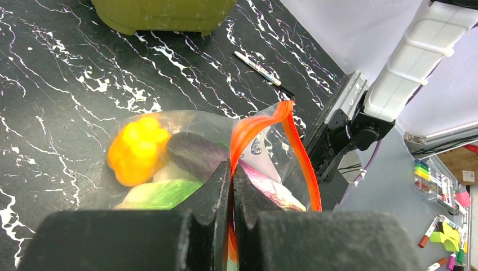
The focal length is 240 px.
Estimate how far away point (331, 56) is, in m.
0.692
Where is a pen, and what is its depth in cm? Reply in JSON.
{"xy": [253, 65], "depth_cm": 52.1}
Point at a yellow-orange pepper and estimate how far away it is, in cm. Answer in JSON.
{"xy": [136, 157], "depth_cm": 28.1}
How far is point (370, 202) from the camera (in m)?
0.558
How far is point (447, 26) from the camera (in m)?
0.291
